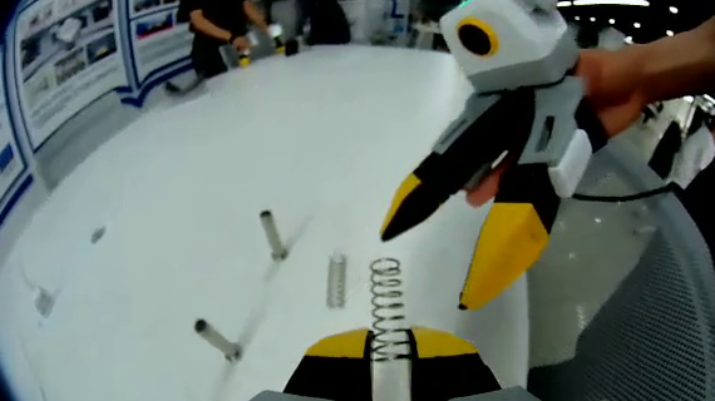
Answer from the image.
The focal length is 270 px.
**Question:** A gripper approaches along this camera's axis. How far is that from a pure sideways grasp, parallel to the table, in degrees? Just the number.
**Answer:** 40

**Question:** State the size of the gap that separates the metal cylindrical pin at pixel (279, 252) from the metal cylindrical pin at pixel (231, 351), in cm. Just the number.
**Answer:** 9.6

